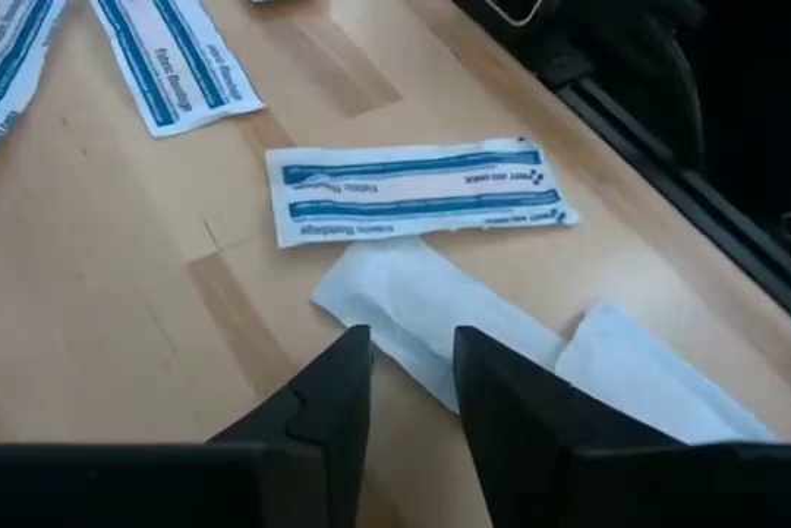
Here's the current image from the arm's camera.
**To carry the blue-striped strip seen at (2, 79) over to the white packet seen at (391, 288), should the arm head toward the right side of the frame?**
yes

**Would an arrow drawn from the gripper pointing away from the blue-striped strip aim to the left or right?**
right

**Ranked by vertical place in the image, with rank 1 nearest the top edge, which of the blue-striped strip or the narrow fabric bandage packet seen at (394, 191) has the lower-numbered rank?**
the blue-striped strip

